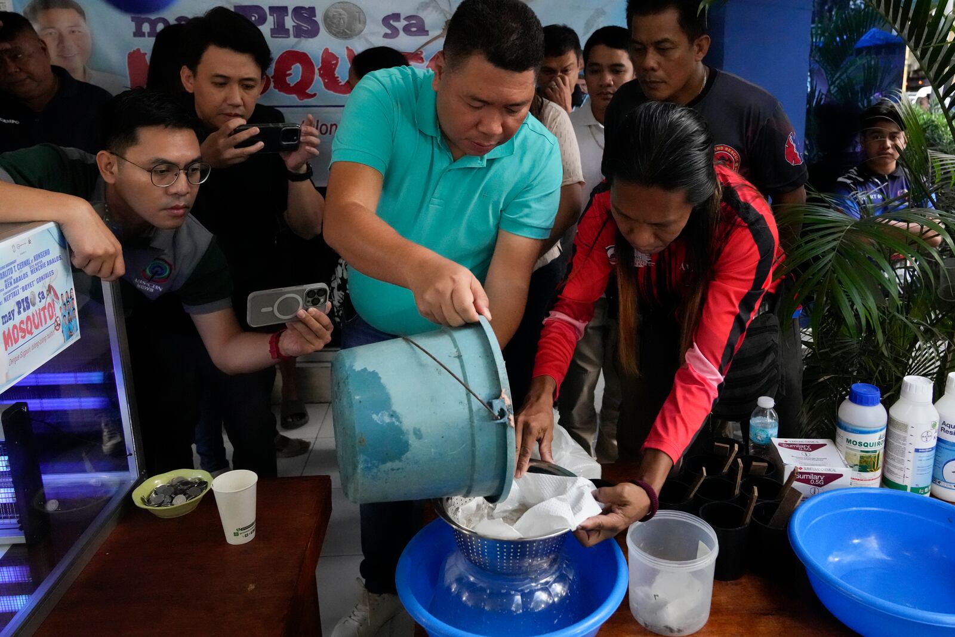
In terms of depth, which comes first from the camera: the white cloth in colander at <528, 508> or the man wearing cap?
The white cloth in colander
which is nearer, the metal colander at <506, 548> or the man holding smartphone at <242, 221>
The metal colander
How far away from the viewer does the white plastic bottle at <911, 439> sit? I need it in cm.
214 cm
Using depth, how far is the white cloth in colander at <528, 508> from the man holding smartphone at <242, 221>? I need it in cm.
182 cm
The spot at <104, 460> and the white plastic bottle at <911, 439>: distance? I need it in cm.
171 cm
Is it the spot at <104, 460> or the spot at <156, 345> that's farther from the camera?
The spot at <156, 345>
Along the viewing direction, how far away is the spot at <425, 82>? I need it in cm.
242 cm
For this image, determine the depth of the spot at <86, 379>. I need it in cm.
223 cm
